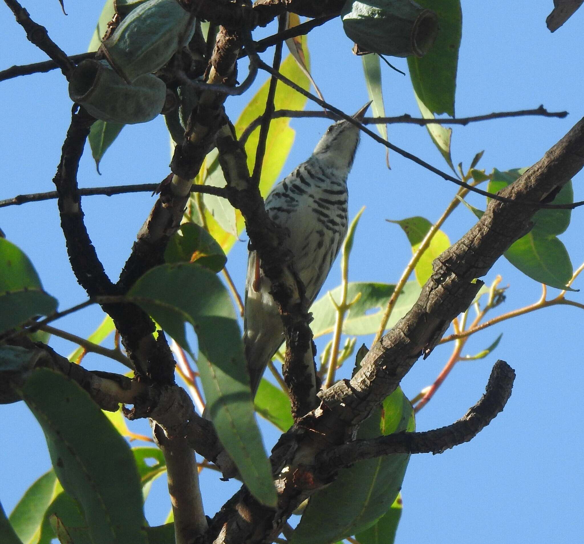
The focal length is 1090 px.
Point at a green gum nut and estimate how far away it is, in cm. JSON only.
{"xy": [115, 93], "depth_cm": 42.9}
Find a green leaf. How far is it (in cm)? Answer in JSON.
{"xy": [213, 360], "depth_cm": 43.4}
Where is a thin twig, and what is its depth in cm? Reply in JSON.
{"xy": [400, 118], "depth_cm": 48.2}
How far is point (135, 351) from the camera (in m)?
0.54
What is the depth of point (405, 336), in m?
0.54
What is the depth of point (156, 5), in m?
0.43
